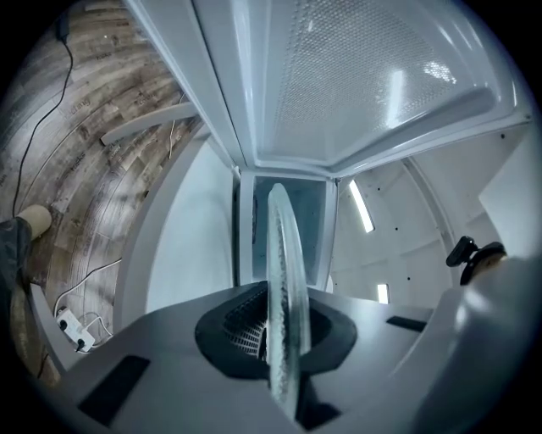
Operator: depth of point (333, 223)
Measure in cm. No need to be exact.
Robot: About 29 cm.
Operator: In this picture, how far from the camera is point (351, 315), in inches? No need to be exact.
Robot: Looks like 2 in.
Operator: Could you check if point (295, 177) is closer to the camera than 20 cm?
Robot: no
